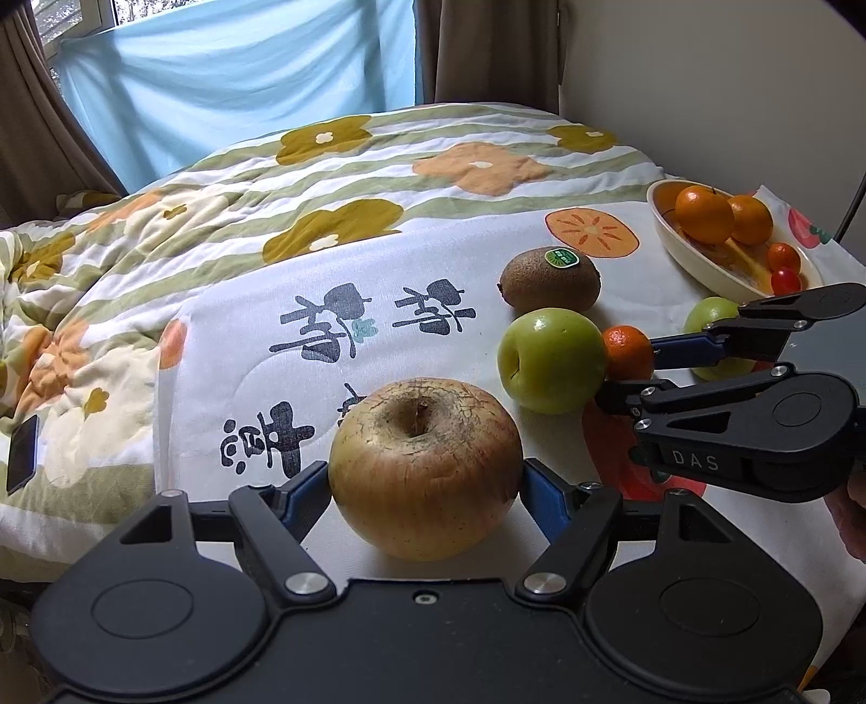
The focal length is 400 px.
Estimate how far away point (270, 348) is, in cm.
24.2
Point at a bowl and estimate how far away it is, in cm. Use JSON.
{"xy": [735, 260], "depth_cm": 28.4}
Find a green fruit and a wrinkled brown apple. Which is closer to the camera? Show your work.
Green fruit: pixel (551, 360), depth ~ 17.3 cm
Wrinkled brown apple: pixel (425, 468), depth ~ 11.7 cm
Depths: 11.7 < 17.3
Closer to the camera: wrinkled brown apple
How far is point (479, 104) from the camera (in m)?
1.096
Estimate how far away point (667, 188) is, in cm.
31.3
